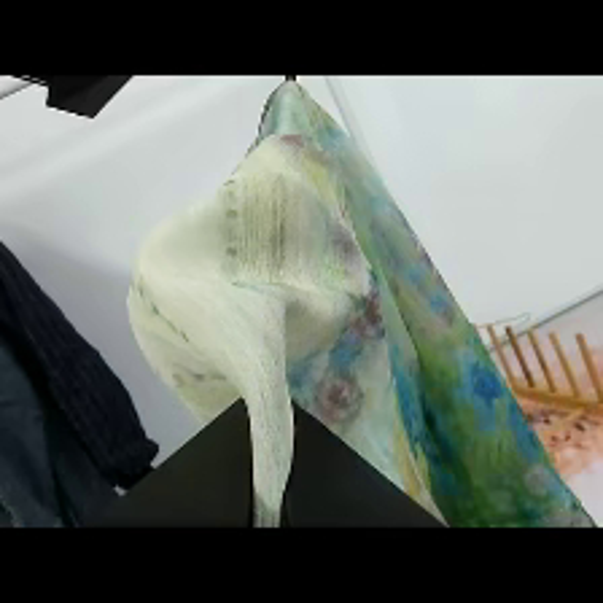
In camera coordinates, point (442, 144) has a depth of 104 cm.
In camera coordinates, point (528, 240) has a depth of 108 cm.
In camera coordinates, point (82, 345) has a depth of 99 cm.
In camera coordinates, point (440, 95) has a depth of 102 cm.
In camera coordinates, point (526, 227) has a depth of 108 cm.
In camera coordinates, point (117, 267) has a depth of 102 cm.
